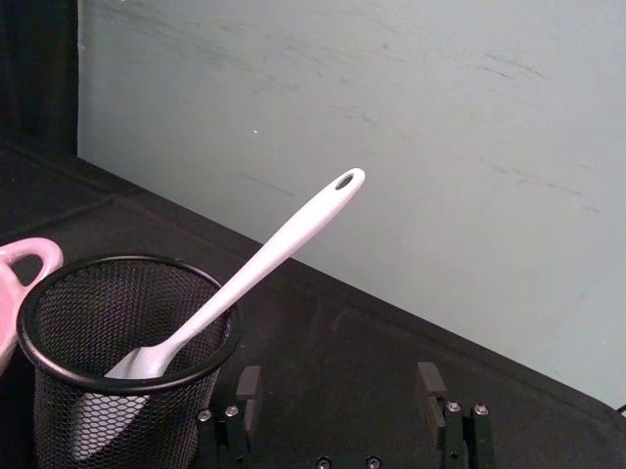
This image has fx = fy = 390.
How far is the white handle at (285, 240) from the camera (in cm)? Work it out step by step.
True span ≈ 12.8 cm
Opposite edges: (171, 345), (362, 171)
Span in pixels = √((362 − 171)² + (345 − 171)²) = 258 px
Depth = focal length × true span / span in pixels = 390 × 12.8 / 258 = 19.3 cm
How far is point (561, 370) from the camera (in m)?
0.730
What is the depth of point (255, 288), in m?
0.382
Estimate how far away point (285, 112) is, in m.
0.707
